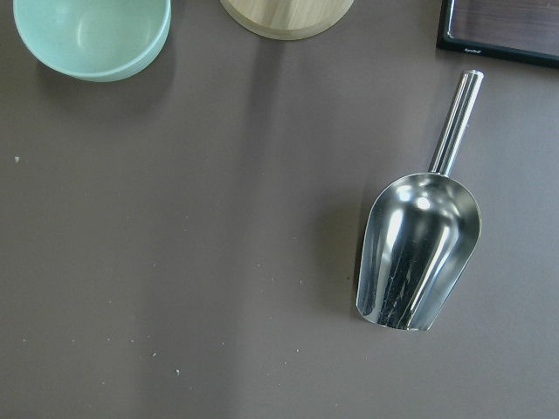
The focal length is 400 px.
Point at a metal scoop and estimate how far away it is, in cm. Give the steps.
Position in the image: (424, 224)
Opposite edges: (392, 183), (479, 218)
Apparent size = √((479 - 392)² + (218 - 183)²) = 94 px
Real size ≈ 8.1 cm
Distance from the camera = focal length · real size / apparent size = 400 · 8.1 / 94 = 34.5 cm
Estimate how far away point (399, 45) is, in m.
0.405
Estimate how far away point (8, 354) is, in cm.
37.6
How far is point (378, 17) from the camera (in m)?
0.407
